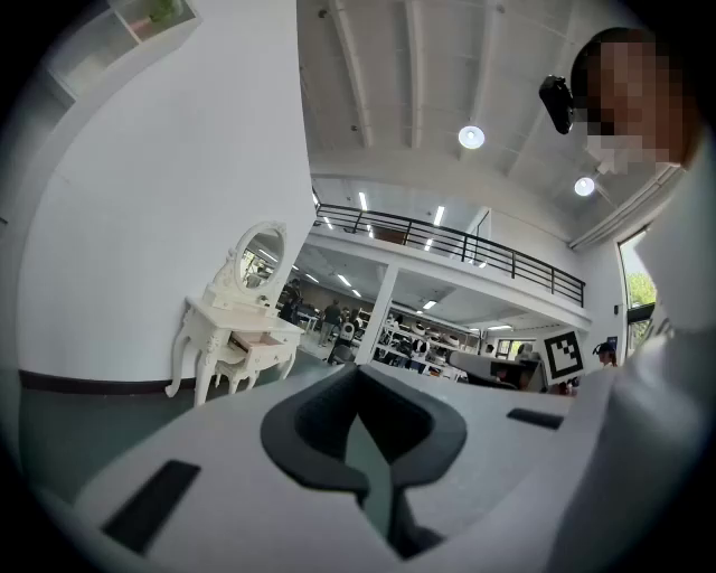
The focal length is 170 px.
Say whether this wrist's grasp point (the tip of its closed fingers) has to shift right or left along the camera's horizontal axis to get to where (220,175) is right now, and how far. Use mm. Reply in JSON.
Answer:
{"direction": "left", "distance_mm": 870}

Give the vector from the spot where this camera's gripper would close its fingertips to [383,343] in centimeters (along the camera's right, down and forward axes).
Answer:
(55.8, 127.9, 337.0)

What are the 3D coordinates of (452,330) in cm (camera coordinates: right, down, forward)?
(214.6, 110.8, 339.7)

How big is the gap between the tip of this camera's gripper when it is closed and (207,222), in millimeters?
1275

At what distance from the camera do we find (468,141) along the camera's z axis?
2.320 meters

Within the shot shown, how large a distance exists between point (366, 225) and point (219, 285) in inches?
139.02

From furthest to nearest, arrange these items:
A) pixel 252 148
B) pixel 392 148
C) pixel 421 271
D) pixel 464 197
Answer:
pixel 392 148
pixel 464 197
pixel 421 271
pixel 252 148

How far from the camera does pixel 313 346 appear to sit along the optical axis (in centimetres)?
478.8

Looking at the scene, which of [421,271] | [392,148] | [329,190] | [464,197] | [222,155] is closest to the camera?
[222,155]

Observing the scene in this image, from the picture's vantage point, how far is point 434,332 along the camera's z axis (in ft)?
10.236

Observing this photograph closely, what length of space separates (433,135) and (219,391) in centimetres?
634.7

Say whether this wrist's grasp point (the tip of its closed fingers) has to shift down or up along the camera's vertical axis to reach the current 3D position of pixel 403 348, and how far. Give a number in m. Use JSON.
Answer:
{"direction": "down", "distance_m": 1.308}

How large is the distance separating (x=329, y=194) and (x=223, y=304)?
6140 mm

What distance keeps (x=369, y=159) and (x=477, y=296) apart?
474.6 centimetres

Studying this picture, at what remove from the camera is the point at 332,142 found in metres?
4.429

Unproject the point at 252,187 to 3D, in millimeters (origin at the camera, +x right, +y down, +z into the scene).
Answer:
(-784, -706, 1043)

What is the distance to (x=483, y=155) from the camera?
10.527 ft

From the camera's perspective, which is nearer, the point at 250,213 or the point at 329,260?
the point at 250,213

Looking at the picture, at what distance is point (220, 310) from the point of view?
37.26 inches

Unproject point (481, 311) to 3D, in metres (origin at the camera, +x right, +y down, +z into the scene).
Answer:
(3.525, 0.856, 4.079)

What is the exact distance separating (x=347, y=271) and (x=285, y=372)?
427.6 cm

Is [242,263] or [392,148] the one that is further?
[392,148]

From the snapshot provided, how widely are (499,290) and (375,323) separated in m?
2.716

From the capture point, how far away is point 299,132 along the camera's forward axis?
118.9cm

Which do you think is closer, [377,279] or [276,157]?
[276,157]

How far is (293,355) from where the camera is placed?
5.004 ft

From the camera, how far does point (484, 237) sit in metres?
3.777
